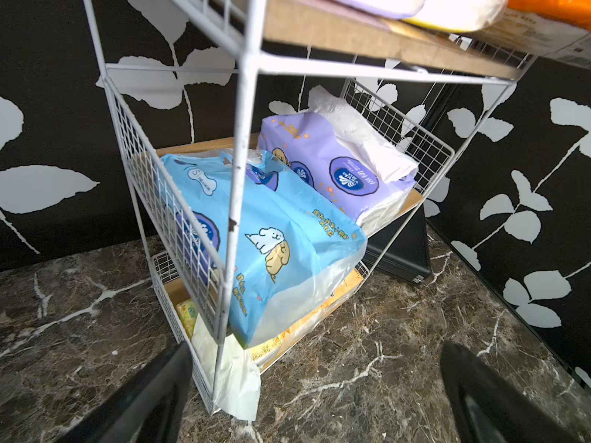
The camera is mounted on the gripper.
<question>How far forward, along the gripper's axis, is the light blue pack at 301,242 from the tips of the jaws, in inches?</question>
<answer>2.8 in ahead.</answer>
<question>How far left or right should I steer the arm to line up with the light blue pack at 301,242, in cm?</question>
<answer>Around 1.2 cm to the left.</answer>
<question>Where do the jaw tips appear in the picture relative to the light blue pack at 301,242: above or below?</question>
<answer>The jaw tips appear below the light blue pack at 301,242 in the picture.</answer>
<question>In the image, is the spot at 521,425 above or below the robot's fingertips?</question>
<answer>The spot at 521,425 appears below the robot's fingertips in the image.</answer>
